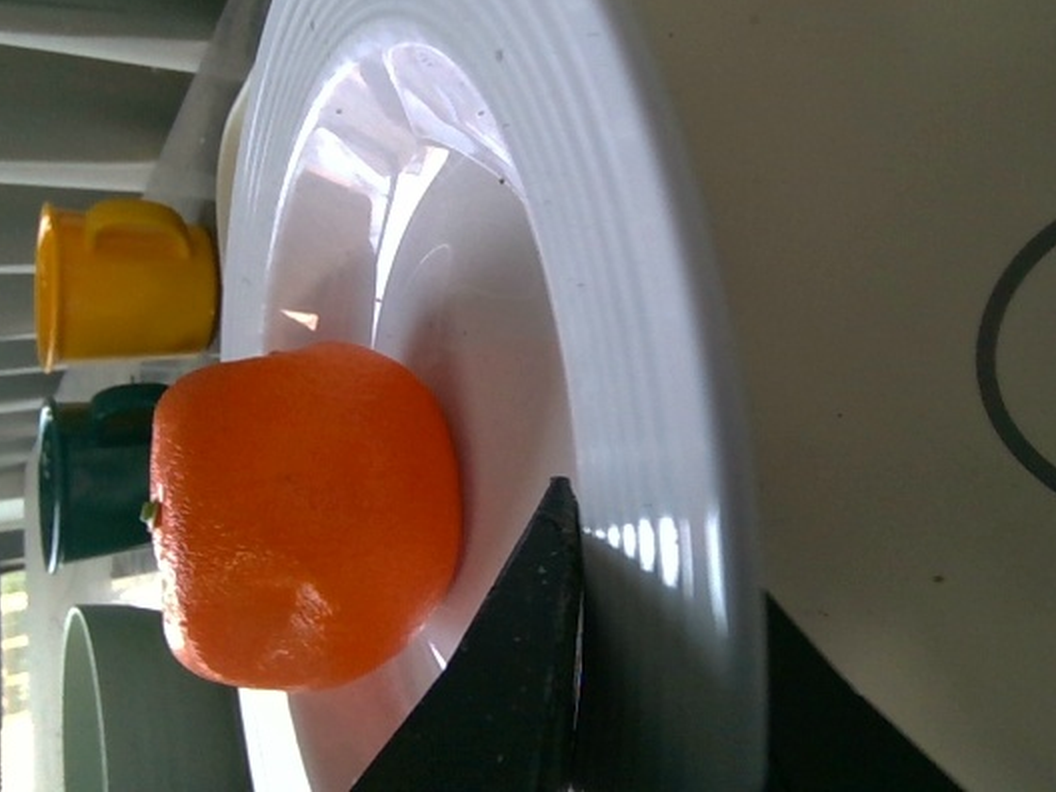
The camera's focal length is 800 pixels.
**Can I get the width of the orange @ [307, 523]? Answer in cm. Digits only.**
5.7

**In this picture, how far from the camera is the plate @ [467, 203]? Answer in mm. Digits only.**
160

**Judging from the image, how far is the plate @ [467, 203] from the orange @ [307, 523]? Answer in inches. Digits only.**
2.7

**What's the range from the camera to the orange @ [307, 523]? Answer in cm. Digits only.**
14.1

